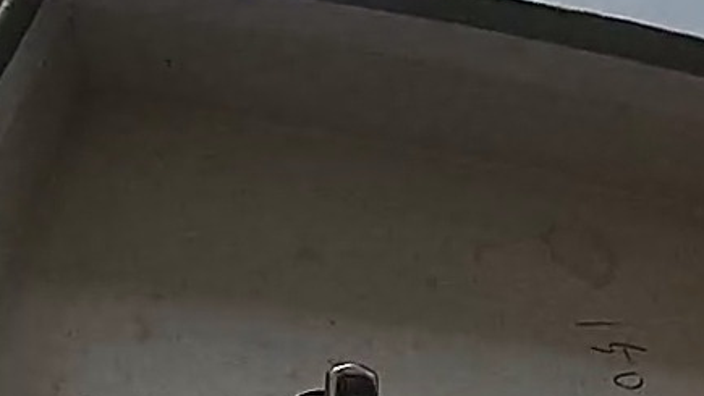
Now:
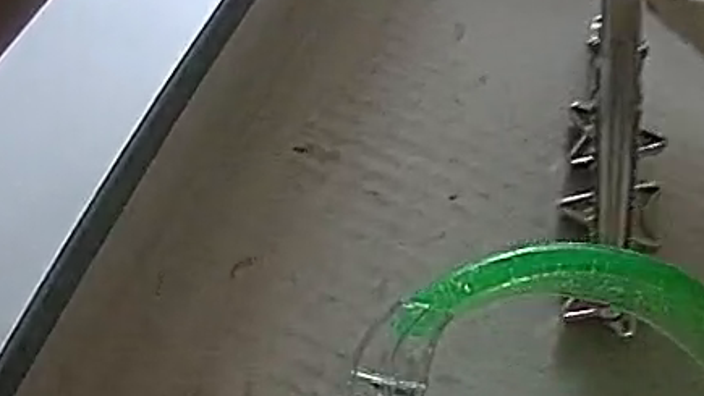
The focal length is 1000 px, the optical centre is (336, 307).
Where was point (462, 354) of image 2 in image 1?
out of view
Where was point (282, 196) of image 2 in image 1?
out of view
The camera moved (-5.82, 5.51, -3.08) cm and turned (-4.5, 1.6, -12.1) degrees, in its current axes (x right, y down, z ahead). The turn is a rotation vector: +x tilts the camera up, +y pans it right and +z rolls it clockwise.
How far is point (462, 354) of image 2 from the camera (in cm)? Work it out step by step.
Same point in image 1: out of view, so can't triangulate
Depth ≈ 15.2 cm
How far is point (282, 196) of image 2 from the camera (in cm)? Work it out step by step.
Same point in image 1: out of view, so can't triangulate
Depth ≈ 16.2 cm
